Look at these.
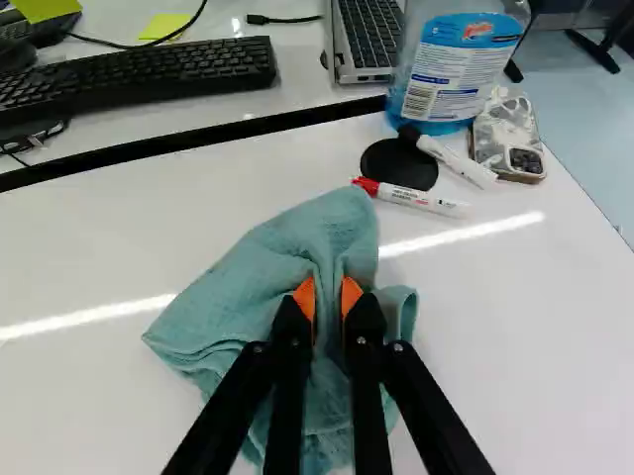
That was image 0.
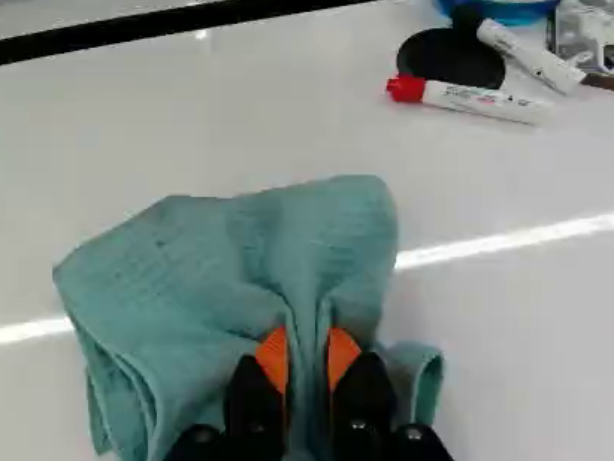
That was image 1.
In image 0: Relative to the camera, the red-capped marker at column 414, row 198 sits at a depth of 24 centimetres.
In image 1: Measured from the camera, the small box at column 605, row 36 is 33 centimetres away.
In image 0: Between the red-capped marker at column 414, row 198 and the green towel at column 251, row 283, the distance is 18 centimetres.
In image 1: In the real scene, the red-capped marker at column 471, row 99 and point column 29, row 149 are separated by 34 centimetres, point to point.
